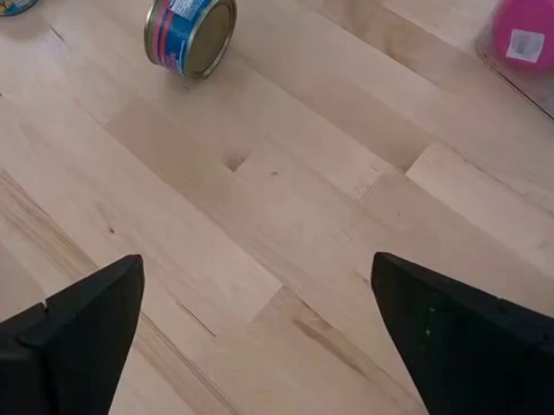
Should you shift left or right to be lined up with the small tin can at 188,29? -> left
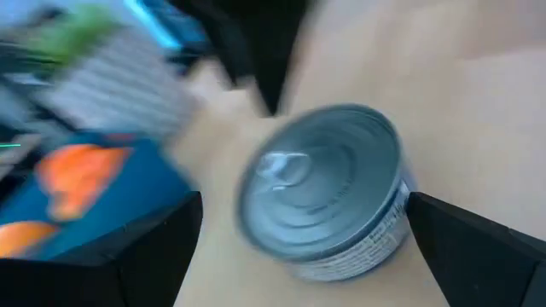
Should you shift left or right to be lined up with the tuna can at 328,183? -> right
